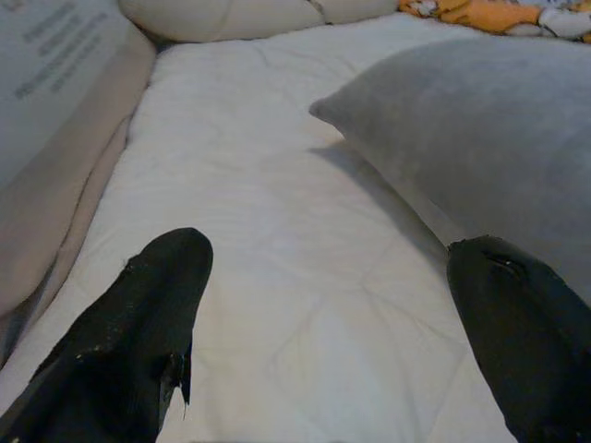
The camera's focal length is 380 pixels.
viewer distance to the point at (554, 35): 82 cm.
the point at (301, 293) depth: 32 cm.
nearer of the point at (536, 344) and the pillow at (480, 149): The point at (536, 344).
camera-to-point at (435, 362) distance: 27 cm.
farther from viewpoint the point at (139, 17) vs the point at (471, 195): The point at (139, 17).
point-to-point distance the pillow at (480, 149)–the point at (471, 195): 3 cm.
